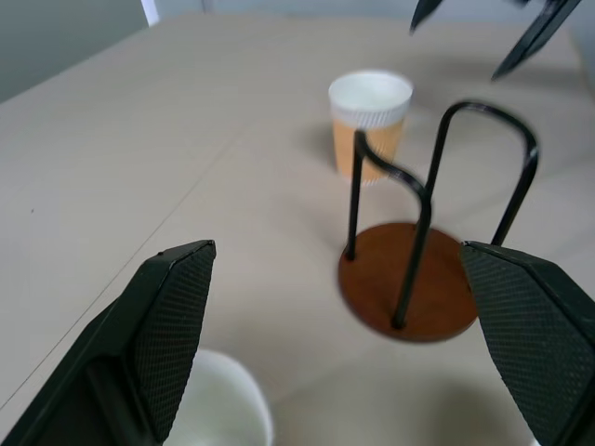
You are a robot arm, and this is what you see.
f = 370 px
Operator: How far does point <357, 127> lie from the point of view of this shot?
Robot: ~304 mm
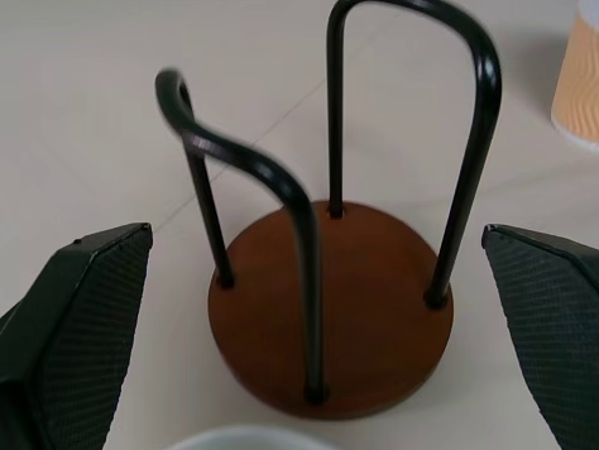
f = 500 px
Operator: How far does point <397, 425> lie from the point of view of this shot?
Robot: ~199 mm
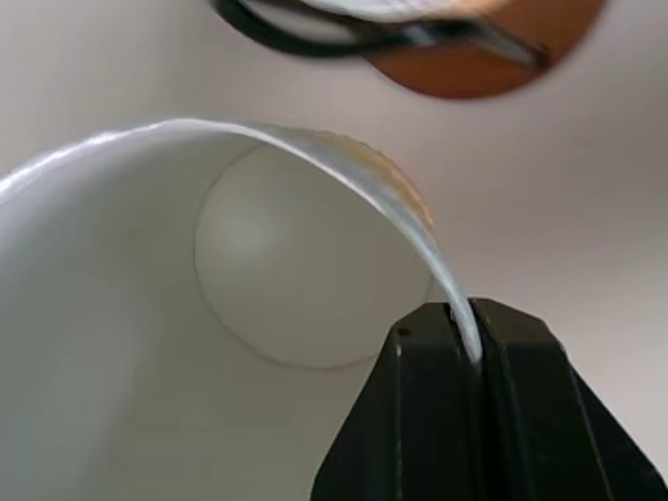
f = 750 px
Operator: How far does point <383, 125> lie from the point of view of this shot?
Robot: ~296 mm
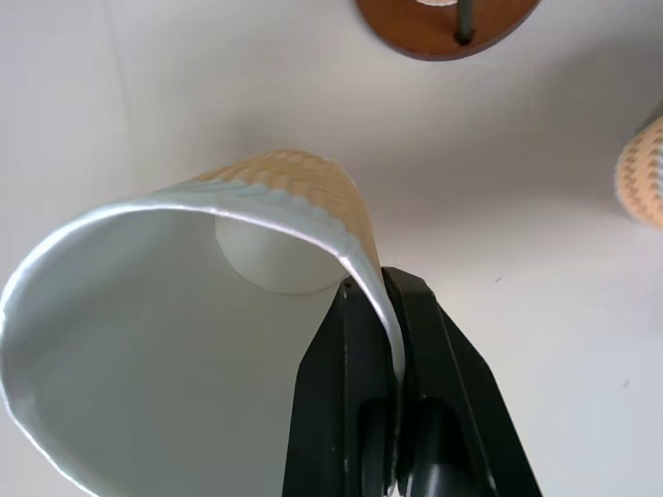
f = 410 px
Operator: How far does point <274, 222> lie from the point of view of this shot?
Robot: ~63 mm
